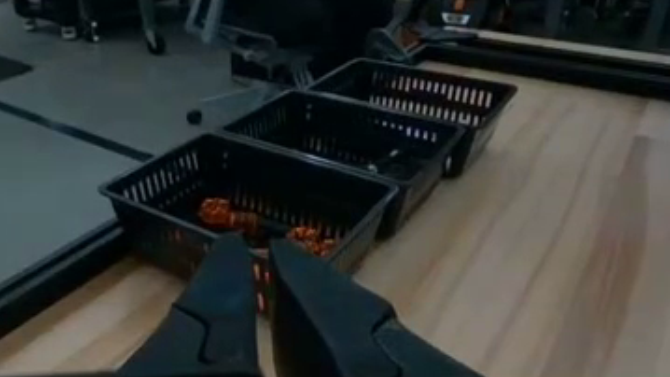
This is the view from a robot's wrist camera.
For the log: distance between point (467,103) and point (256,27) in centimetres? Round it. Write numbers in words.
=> One hundred sixty centimetres.
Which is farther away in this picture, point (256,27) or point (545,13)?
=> Point (545,13).
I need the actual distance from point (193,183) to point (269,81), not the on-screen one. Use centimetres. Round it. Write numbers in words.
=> Two hundred one centimetres.
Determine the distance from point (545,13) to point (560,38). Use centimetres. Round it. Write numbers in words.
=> Thirteen centimetres.
